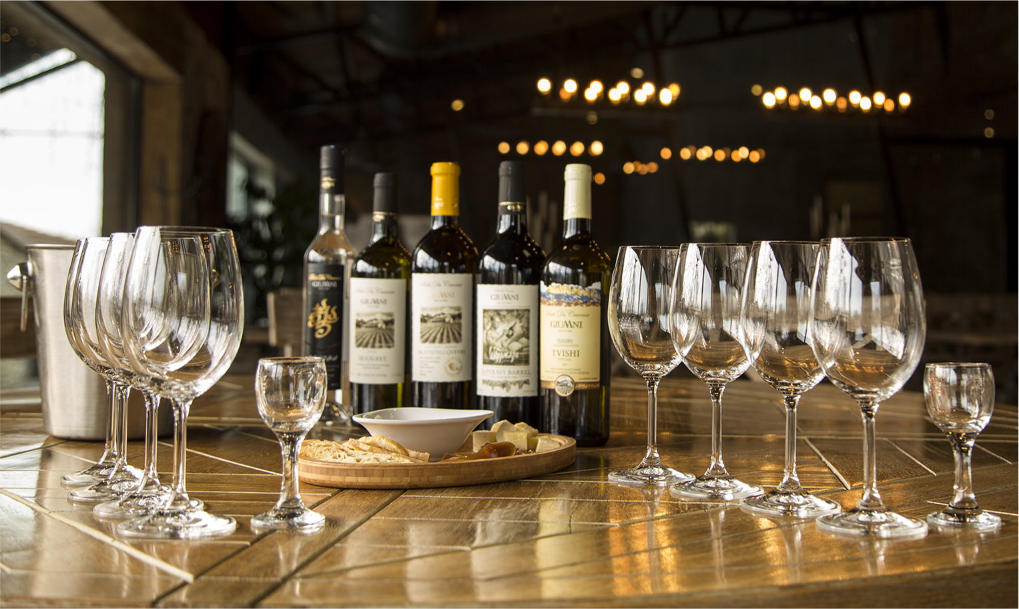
Input: Along the viewing direction, how far away is the stainless steel ice bucket (metres)?
Output: 1.270m
Input: How far away does the wine glass @ (181, 345) sit from the point where this was shot (metres)?
Output: 0.930m
Input: What's the camera's distance to the round bamboo platter (metres)?
Output: 1.041m
Input: What distance is the white ceramic bowl from the camera at (metres)?
Output: 1.103m
Input: Distance between the stainless steel ice bucket @ (62, 363) and the tall dark wine bottle @ (574, 325) please
Answer in metres.
Output: 0.572m
